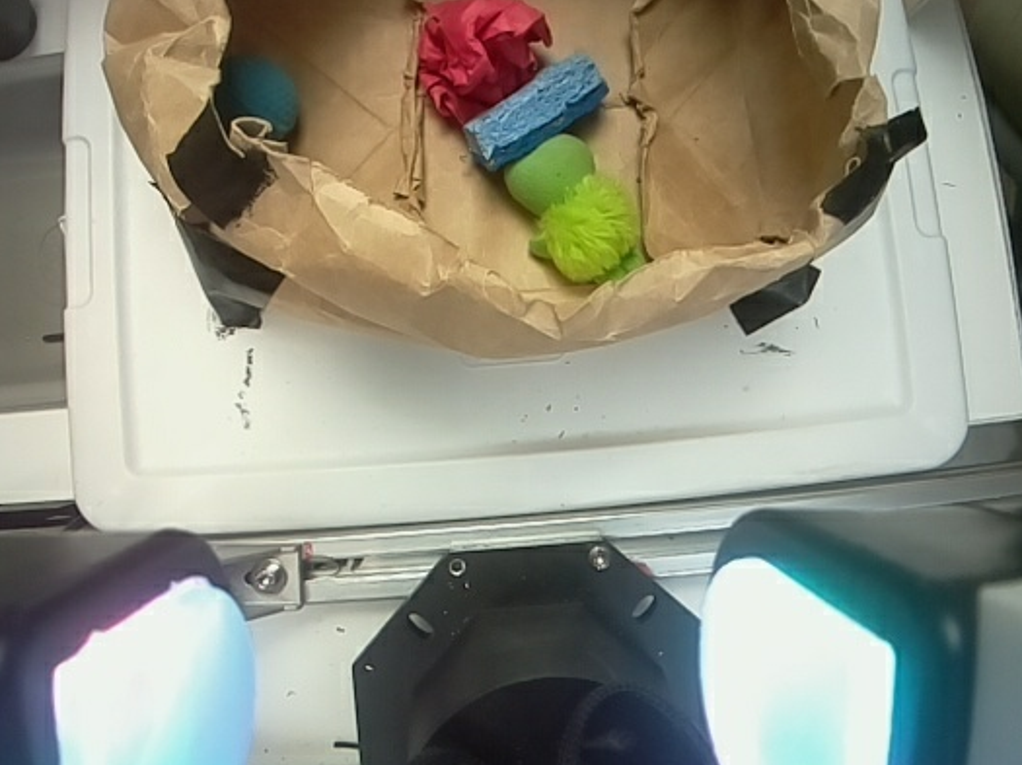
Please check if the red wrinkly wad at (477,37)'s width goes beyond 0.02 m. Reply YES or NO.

YES

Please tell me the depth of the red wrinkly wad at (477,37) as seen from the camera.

0.261 m

